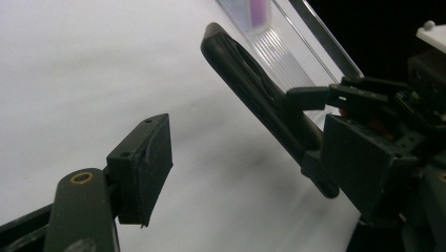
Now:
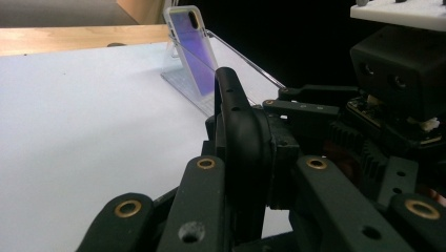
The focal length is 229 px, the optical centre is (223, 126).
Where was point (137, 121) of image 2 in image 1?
[195, 39]
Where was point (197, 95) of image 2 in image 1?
[248, 26]
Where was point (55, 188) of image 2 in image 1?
[132, 85]
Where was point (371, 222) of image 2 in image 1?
on the gripper
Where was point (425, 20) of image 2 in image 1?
out of view
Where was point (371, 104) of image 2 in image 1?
moved
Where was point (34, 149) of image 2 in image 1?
[110, 45]
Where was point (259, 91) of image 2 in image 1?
[300, 37]
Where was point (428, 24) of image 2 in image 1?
out of view
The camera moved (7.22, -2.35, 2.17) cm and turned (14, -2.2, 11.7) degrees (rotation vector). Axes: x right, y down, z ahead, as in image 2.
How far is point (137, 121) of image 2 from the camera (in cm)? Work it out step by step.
Same point in image 1: (195, 39)
Lens distortion: small
Without the rotation = (195, 39) rotated by (-14, 2.2, -11.7) degrees = (195, 105)
Disparity in x = 195 - 137 = 58 px
Pixels from centre = 195 - 223 = -28 px
Depth = (focal length * move right - pixels from centre * move ahead) / disparity = (229 * 7.22 - (-28) * 2.17) / 58 = (1653.38 - (-60.76)) / 58 = 1714.14 / 58 = 29.6 cm
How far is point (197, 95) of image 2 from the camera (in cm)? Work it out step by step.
Same point in image 1: (248, 26)
Lens distortion: small
Without the rotation = (248, 26) rotated by (-14, 2.2, -11.7) degrees = (241, 83)
Disparity in x = 241 - 197 = 44 px
Pixels from centre = 241 - 223 = 18 px
Depth = (focal length * move right - pixels from centre * move ahead) / disparity = (229 * 7.22 - 18 * 2.17) / 44 = (1653.38 - 39.06) / 44 = 1614.32 / 44 = 36.7 cm
